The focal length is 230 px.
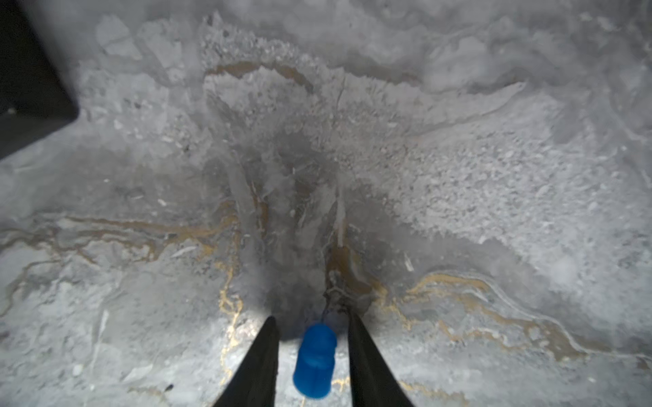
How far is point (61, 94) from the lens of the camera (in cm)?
8.0

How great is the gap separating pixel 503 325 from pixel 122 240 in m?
0.163

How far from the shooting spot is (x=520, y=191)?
91 millimetres

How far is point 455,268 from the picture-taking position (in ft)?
0.311

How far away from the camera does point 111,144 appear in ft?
0.284

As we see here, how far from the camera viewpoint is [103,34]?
3.22 inches

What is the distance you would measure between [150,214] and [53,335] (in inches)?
2.62

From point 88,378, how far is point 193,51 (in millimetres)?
135

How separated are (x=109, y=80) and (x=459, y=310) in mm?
162

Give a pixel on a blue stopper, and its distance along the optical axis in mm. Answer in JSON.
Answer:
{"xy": [314, 359], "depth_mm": 85}

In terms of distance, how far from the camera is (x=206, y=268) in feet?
0.307

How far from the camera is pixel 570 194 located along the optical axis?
0.298 feet

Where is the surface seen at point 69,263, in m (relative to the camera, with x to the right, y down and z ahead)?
(-0.100, 0.024, 0.092)

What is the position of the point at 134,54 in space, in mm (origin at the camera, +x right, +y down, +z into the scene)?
(-66, -49, 83)

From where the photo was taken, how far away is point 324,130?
0.285 ft
